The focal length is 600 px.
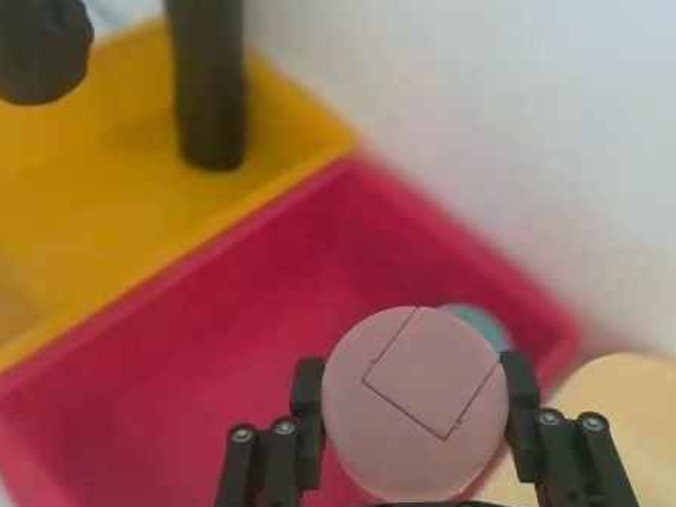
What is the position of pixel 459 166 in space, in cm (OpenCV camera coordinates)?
(7.0, -5.0, 34.2)

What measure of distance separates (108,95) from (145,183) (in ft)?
0.217

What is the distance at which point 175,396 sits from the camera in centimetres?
33.6

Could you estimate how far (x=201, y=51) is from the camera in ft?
1.171

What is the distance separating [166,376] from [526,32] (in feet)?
0.850

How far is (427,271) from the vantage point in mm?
359

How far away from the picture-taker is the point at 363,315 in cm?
37.6

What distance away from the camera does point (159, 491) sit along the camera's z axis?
30.8cm

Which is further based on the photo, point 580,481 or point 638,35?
point 638,35

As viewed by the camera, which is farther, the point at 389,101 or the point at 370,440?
the point at 389,101

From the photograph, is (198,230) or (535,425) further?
(198,230)

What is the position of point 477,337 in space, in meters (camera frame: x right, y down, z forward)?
(0.039, 0.023, 0.163)

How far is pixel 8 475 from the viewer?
236 millimetres

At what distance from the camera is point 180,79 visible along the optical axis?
0.383 metres

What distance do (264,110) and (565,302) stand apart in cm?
23.6

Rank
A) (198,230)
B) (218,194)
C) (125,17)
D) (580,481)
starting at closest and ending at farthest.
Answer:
(580,481) < (198,230) < (218,194) < (125,17)

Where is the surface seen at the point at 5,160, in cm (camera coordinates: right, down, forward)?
(-21.1, -5.9, 40.0)

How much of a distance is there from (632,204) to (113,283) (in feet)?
0.823

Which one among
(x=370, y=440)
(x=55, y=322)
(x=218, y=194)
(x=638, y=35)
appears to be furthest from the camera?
(x=218, y=194)

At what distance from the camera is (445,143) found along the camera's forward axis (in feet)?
1.119

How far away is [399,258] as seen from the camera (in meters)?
0.372

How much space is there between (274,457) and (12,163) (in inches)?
13.50

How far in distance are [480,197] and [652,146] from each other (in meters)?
0.108
